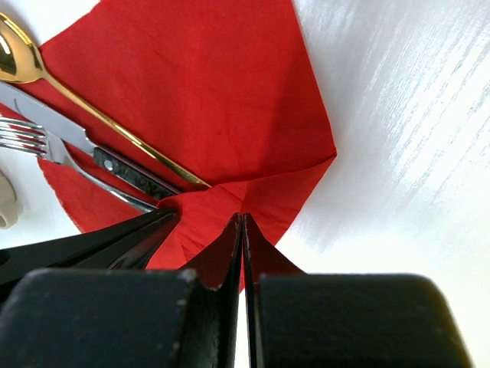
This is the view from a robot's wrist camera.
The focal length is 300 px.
* **end effector lateral offset to the silver serrated knife:** Left by 137 millimeters
* **end effector lateral offset to the fork:** Left by 145 millimeters
* **end effector lateral offset to the gold spoon:** Left by 117 millimeters
* **remaining end effector advance to the gold spoon:** 68 millimeters
* **axial distance tip to the silver serrated knife:** 70 millimeters
* **depth of the fork:** 194 millimeters
